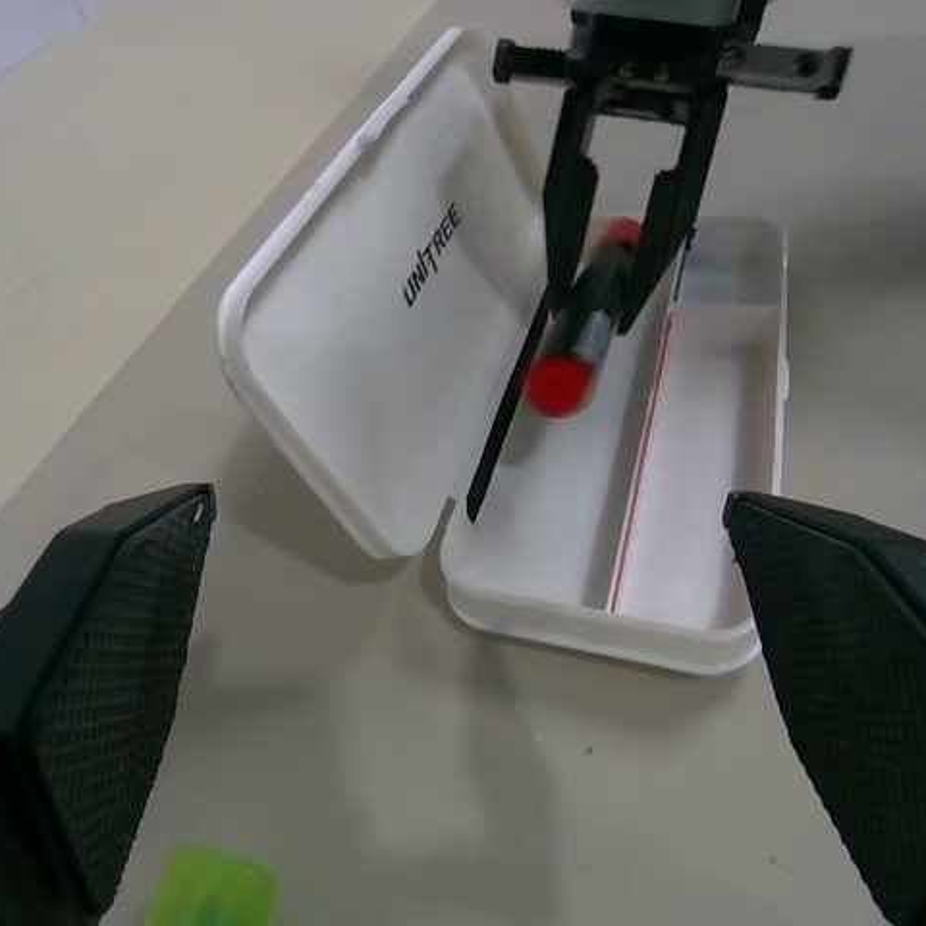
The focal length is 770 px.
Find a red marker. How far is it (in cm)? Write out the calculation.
Position in the image: (562, 377)
Endpoints: (564, 308), (614, 327)
Span in pixels = √((614 − 564)² + (327 − 308)²) = 53 px
Real span ≈ 1.6 cm
Distance from the camera = focal length × real span ÷ span in pixels = 770 × 1.6 ÷ 53 = 23.2 cm
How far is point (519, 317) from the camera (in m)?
0.276
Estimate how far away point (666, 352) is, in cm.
25.9
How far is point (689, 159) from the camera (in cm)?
21.6
